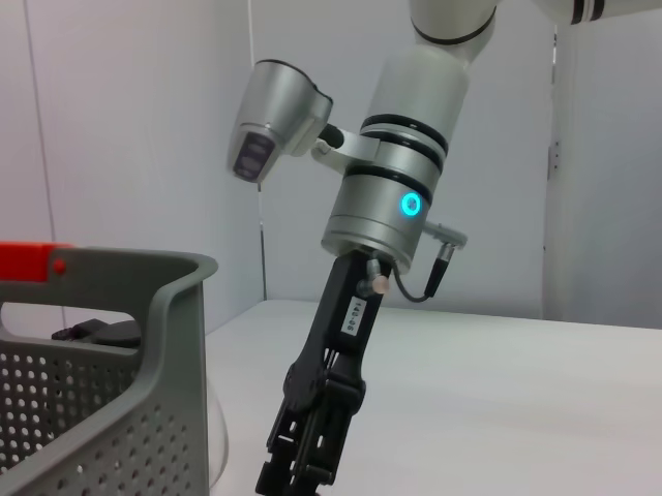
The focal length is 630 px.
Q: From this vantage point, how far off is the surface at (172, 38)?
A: 27.9 inches
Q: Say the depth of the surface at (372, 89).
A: 32.9 inches
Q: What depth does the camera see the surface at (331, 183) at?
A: 34.5 inches
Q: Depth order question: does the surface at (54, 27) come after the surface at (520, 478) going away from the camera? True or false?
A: true
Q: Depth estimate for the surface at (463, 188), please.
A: 32.6 inches
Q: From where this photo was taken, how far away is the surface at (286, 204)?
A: 35.5 inches
